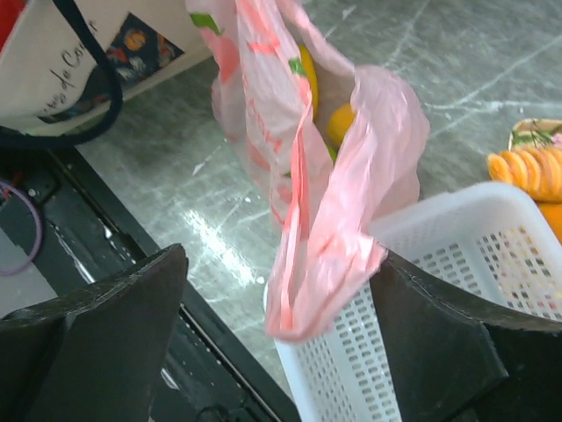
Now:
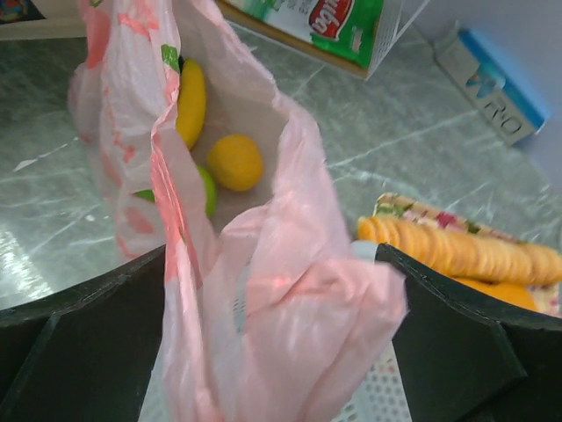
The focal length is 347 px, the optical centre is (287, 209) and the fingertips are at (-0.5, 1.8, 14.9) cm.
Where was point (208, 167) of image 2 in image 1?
[330, 138]
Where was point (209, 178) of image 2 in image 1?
[332, 151]
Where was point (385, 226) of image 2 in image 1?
[521, 159]
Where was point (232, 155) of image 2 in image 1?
[347, 123]
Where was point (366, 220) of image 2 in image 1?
[497, 156]
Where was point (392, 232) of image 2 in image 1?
[531, 164]
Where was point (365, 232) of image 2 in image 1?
[497, 170]
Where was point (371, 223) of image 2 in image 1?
[503, 159]
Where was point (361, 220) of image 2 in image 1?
[491, 157]
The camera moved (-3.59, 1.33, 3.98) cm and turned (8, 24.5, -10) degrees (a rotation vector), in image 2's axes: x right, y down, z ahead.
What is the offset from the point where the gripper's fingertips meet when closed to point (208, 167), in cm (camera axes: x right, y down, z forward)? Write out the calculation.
Same point in image 1: (330, 138)
Lens distortion: small
Corrected for the turn = (330, 138) rotated by (-8, -24.5, 10) degrees = (187, 182)
Parallax in x = 187 − 208 = -21 px
Pixels from centre = 187 − 287 = -100 px
Depth = (focal length × move right − pixels from centre × move ahead) / parallax = (347 × (-3.59) − (-100) × 3.98) / (-21) = (-1245.73 − (-398)) / (-21) = -847.73 / (-21) = 40.4 cm
Right of the camera = (x − centre x) × depth / focal length = (208 − 287) × 40.4 / 347 = -9.2 cm
Down from the camera = (y − centre y) × depth / focal length = (167 − 209) × 40.4 / 347 = -4.9 cm
Offset = (right, down, depth) − fingertips = (-9.2, -4.9, 40.4) − (-0.5, 1.8, 14.9) = (-8.7, -6.7, 25.5) cm
Between the fingers? no
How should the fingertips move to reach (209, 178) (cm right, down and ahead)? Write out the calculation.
Same point in image 1: (332, 151)
Lens distortion: small
Corrected for the turn = (332, 151) rotated by (-8, -24.5, 10) degrees = (187, 195)
Parallax in x = 187 − 209 = -22 px
Pixels from centre = 187 − 287 = -100 px
Depth = (focal length × move right − pixels from centre × move ahead) / parallax = (347 × (-3.59) − (-100) × 3.98) / (-22) = (-1245.73 − (-398)) / (-22) = -847.73 / (-22) = 38.5 cm
Right of the camera = (x − centre x) × depth / focal length = (209 − 287) × 38.5 / 347 = -8.7 cm
Down from the camera = (y − centre y) × depth / focal length = (178 − 209) × 38.5 / 347 = -3.4 cm
Offset = (right, down, depth) − fingertips = (-8.7, -3.4, 38.5) − (-0.5, 1.8, 14.9) = (-8.2, -5.2, 23.6) cm
Between the fingers? no
